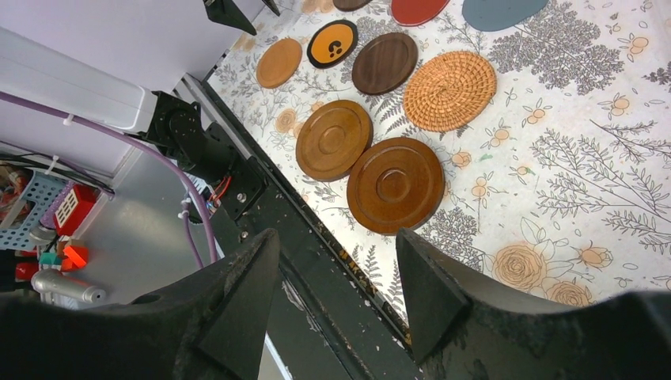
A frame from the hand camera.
The off-center distance of the black-and-orange coaster at (334, 39) from the gripper centerline is 6 millimeters to the left.
The approach depth from the fingertips to the black-and-orange coaster at (334, 39) is about 413 millimeters.
